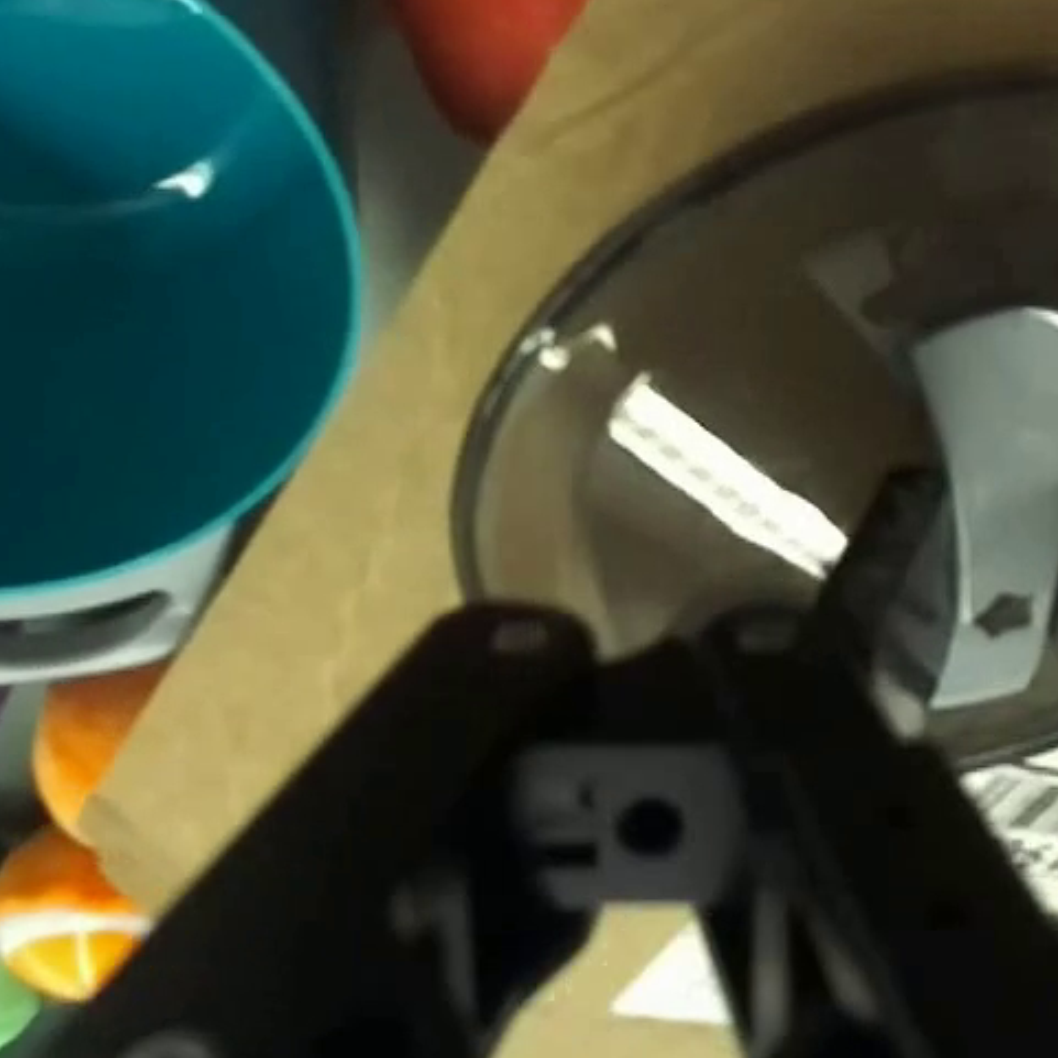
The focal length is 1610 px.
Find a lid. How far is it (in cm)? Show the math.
Position in the image: (1015, 269)
Edges: (922, 86), (969, 605)
Apparent size = √((969 − 922)² + (605 − 86)²) = 521 px
Real size ≈ 5.3 cm
Distance = focal length × real size / apparent size = 1610 × 5.3 / 521 = 16.4 cm
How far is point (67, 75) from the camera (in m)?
0.262
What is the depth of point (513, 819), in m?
0.108
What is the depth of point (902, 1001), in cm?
8.3
